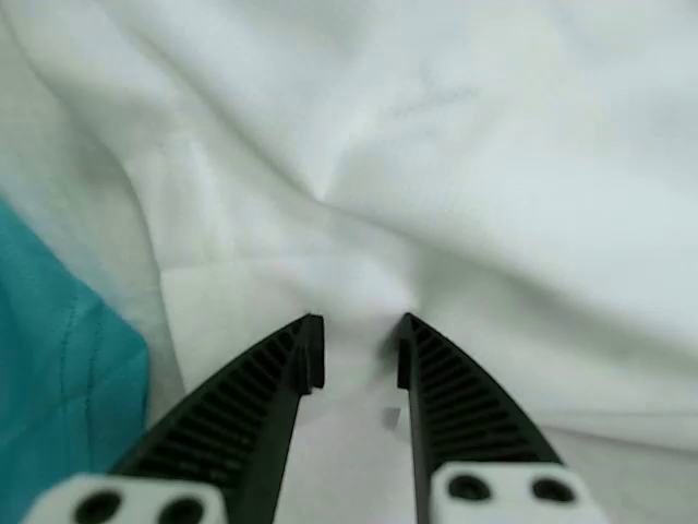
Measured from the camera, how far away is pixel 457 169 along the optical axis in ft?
0.392

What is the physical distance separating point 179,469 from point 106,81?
3.62 inches

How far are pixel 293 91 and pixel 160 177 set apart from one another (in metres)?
0.041

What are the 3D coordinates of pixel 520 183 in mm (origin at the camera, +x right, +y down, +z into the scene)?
(42, -19, 120)

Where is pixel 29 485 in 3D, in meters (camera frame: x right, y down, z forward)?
(-0.091, 0.064, 0.141)

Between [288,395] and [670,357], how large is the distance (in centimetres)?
9.4

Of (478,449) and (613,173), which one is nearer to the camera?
(478,449)

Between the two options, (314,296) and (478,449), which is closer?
(478,449)

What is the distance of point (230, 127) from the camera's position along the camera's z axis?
12.5cm

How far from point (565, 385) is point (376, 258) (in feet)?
0.196

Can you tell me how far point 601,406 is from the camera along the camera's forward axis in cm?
12.8

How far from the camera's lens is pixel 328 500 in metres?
0.138

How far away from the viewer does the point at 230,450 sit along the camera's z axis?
8.7 cm

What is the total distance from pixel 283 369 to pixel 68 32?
0.313 ft

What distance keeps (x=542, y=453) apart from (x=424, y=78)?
8.5cm

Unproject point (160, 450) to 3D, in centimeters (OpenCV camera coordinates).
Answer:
(-3.2, 3.2, 8.5)

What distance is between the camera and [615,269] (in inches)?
4.74

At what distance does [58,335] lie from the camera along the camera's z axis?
131mm

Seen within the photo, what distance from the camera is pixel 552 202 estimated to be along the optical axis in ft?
0.393

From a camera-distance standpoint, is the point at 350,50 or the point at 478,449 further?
the point at 350,50

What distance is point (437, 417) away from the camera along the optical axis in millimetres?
92
